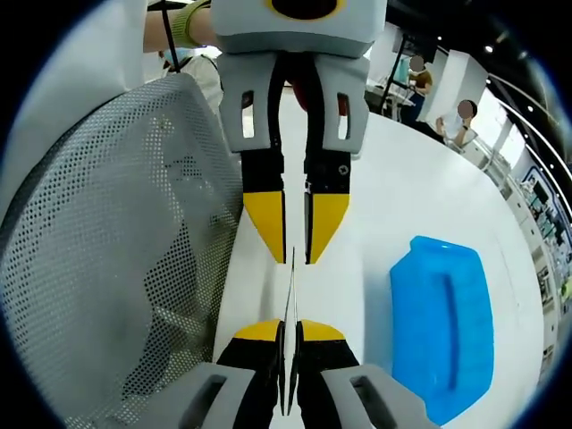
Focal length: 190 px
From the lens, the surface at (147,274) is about 11.0 cm away.
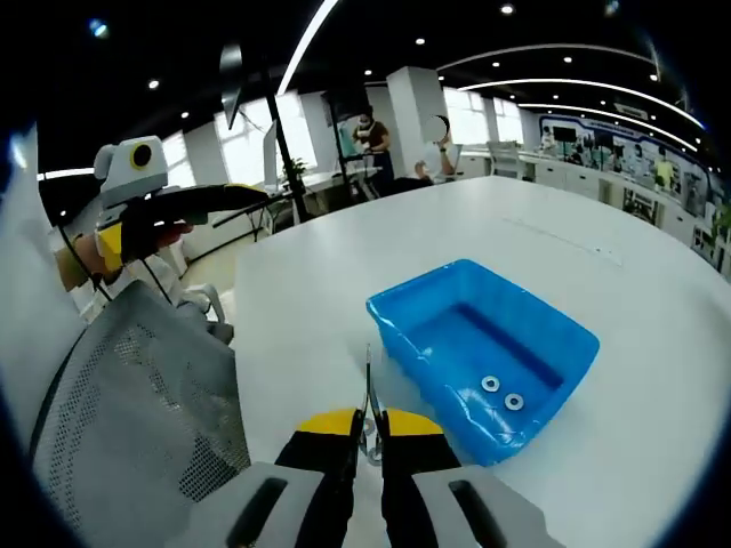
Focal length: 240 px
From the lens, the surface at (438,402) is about 14.9 cm away.
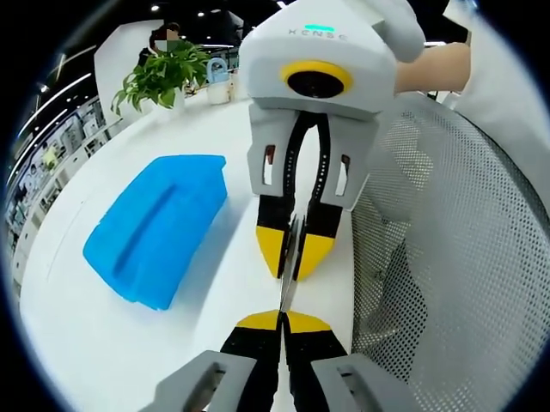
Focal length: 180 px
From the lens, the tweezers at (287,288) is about 14.5 cm away.
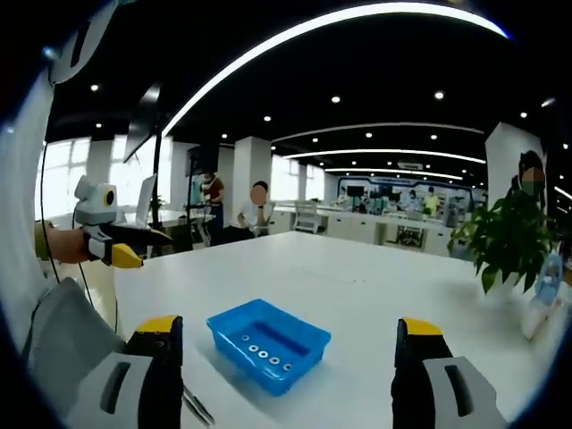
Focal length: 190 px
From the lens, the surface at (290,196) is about 568.9 cm away.
